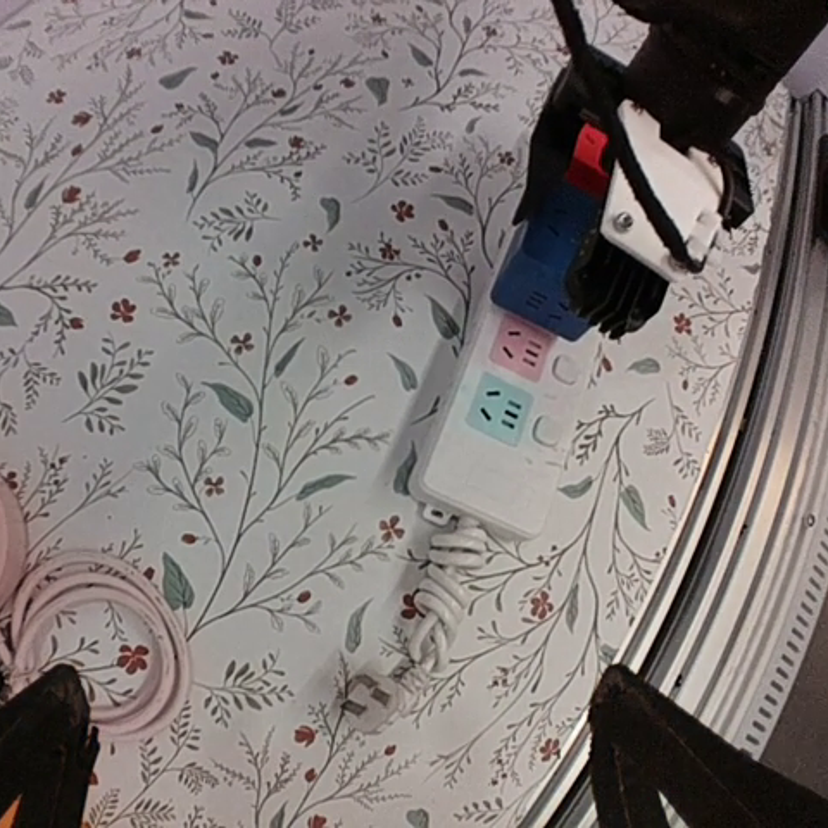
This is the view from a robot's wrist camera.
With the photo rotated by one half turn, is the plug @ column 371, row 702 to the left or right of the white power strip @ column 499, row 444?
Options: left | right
right
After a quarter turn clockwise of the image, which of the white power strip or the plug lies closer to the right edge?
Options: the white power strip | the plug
the white power strip
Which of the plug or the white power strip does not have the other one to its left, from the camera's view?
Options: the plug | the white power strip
the plug
